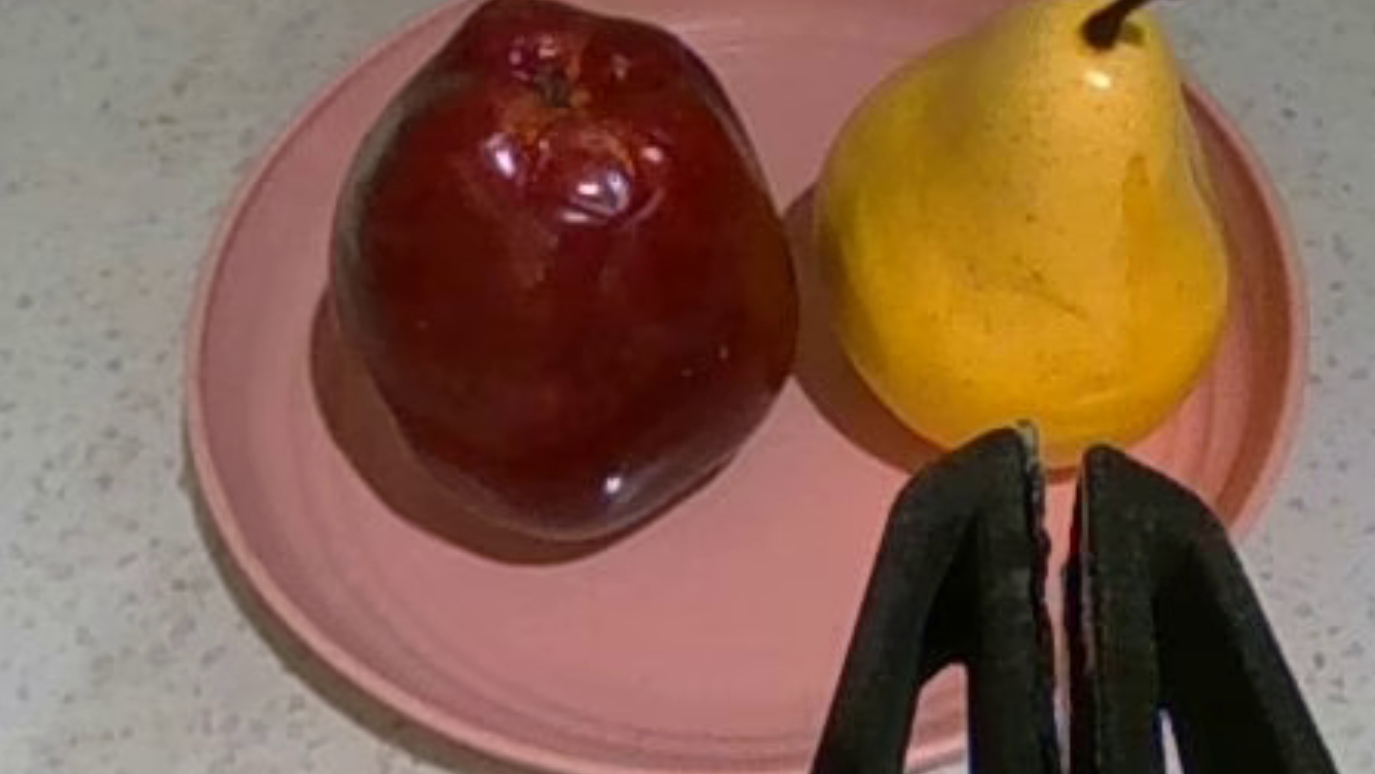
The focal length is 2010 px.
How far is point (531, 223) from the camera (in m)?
0.301
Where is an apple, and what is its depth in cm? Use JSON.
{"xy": [562, 242], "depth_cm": 30.2}
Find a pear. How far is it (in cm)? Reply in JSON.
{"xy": [1015, 211], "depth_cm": 32.0}
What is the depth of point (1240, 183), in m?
0.401
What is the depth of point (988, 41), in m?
0.316
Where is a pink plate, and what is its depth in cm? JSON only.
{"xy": [630, 664], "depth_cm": 35.2}
